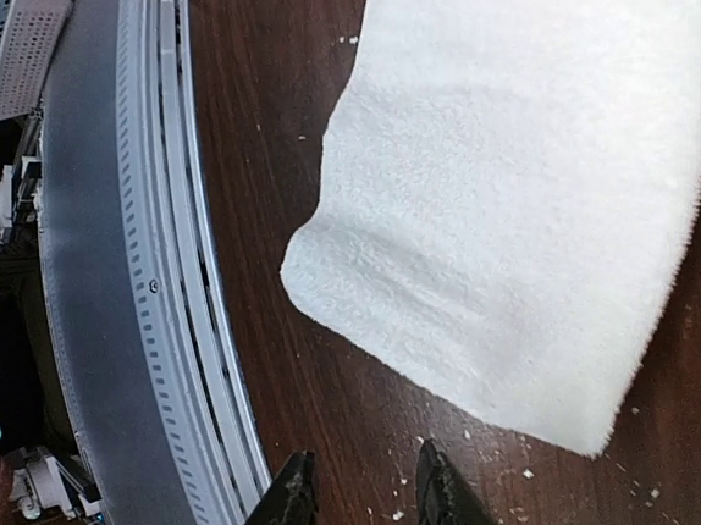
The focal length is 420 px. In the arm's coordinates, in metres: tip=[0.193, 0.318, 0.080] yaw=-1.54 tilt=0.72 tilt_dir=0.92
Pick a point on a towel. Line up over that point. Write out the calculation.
Towel: at (526, 191)
Going straight down, the gripper lands at: (454, 405)
Offset right in the picture ≈ 0.023 m
Offset up in the picture ≈ 0.073 m
Picture right, in the arm's axes = (cos(yaw), sin(yaw)) = (cos(-1.54), sin(-1.54)) = (0.031, -1.000)
Picture up, in the arm's axes = (-sin(yaw), cos(yaw)) = (1.000, 0.031)
Move = offset right · picture right + offset up · picture up = 0.023 · (0.031, -1.000) + 0.073 · (1.000, 0.031) = (0.074, -0.021) m
New position = tip + move = (0.193, 0.318) + (0.074, -0.021) = (0.267, 0.297) m
Distance to move = √(0.074² + (-0.021)²) = 0.077 m
Lined up already (within 0.02 m)? 0.077 ≥ 0.02, so no
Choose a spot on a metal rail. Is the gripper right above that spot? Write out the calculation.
Metal rail: at (172, 264)
Going straight down, the gripper lands at: (454, 405)
Offset right in the picture ≈ -0.204 m
Offset up in the picture ≈ 0.049 m
Picture right, in the arm's axes = (cos(yaw), sin(yaw)) = (cos(-1.54), sin(-1.54)) = (0.031, -1.000)
Picture up, in the arm's axes = (-sin(yaw), cos(yaw)) = (1.000, 0.031)
Move = offset right · picture right + offset up · picture up = -0.204 · (0.031, -1.000) + 0.049 · (1.000, 0.031) = (0.043, 0.206) m
New position = tip + move = (0.193, 0.318) + (0.043, 0.206) = (0.236, 0.524) m
Distance to move = √(0.043² + 0.206²) = 0.210 m
Lined up (within 0.02 m)? 0.210 ≥ 0.02, so no
